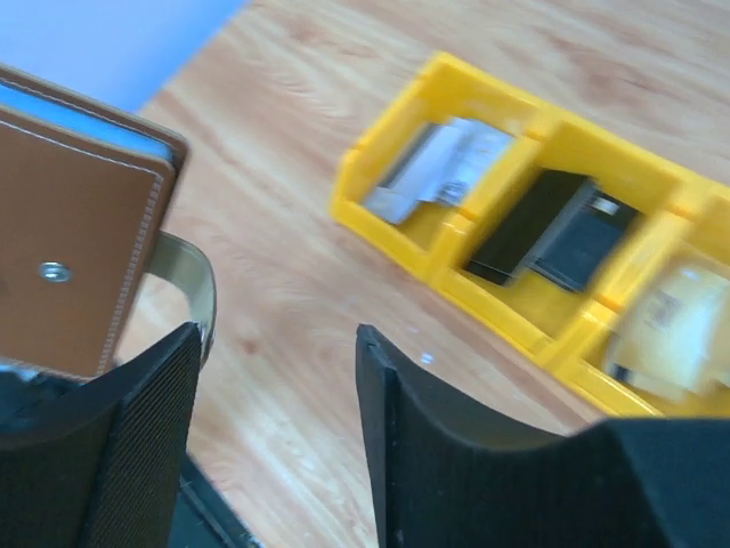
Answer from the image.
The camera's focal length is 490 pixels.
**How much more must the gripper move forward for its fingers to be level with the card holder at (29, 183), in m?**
0.02 metres

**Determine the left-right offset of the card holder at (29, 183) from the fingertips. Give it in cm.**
left: 6 centimetres

